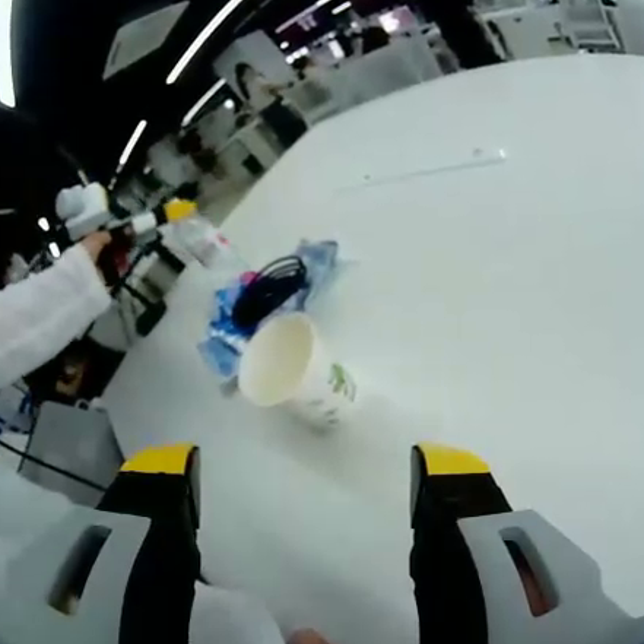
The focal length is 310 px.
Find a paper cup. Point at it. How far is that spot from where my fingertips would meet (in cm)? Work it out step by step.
Where the fingertips would meet: at (323, 435), depth ≈ 12.8 cm
Paper cup: at (288, 370), depth ≈ 22.2 cm
Ahead = object depth − fingertip depth = 22.2 − 12.8 = 9.4 cm
Right of the fingertips ≈ -1.8 cm
Down from the fingertips ≈ -1.1 cm
Distance = √(ahead² + right² + down²) = √(9.4² + (-1.8)² + (-1.1)²) = 9.6 cm
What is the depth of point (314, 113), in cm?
246.9
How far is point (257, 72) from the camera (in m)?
2.775
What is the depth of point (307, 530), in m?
0.188
